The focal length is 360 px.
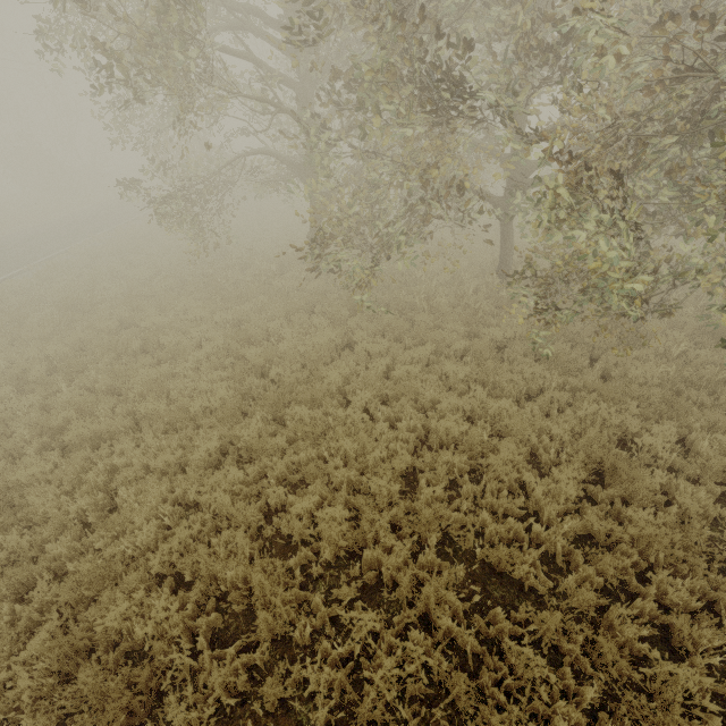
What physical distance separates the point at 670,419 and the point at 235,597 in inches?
315

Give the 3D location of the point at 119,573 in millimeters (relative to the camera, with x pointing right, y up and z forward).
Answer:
(-3333, -2883, 4973)

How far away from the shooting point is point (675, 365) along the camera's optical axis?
7.84m

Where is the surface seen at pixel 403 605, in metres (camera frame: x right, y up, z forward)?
(0.52, -3.10, 4.64)

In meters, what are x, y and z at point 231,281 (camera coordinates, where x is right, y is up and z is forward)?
(-4.77, 2.95, 13.21)

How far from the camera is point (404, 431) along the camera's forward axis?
22.1 ft

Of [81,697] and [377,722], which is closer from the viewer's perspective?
[377,722]

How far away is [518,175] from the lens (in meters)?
10.4

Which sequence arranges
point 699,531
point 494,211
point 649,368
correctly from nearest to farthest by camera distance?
point 699,531 → point 649,368 → point 494,211

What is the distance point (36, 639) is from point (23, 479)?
3046mm

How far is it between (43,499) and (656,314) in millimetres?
13840

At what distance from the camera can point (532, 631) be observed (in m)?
4.38

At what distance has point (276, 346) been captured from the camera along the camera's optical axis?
390 inches

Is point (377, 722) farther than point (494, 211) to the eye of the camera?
No

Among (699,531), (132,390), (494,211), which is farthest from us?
(494,211)

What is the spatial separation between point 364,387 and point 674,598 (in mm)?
5648

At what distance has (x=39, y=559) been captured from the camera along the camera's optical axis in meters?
5.34

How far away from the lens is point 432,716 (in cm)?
383

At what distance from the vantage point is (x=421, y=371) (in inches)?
331

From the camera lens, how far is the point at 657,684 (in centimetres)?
374

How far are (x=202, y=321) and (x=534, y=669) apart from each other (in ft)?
36.2

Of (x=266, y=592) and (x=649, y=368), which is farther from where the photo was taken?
(x=649, y=368)
